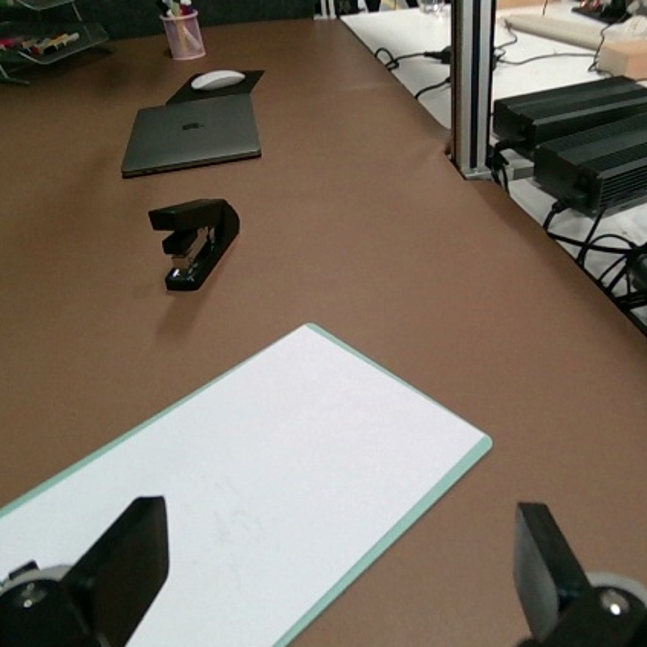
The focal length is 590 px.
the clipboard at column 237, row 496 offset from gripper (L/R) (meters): 0.09 left
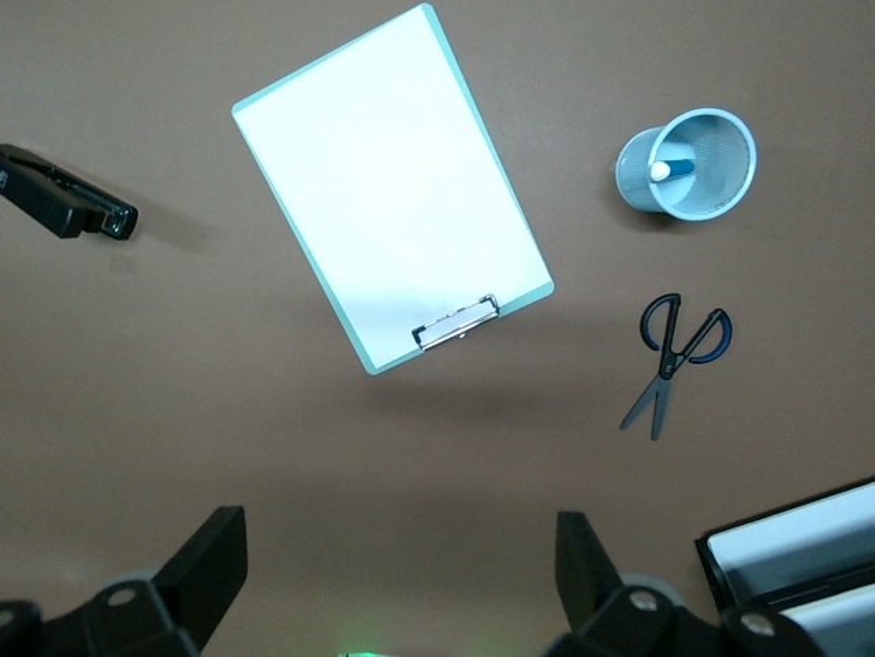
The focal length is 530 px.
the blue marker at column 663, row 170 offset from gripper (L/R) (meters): 0.19 right
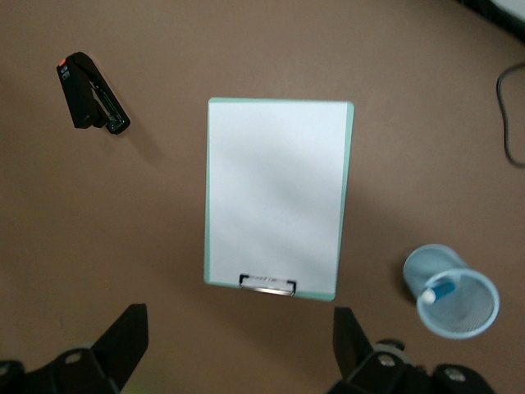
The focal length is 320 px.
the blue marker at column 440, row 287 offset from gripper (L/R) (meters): 0.26 right
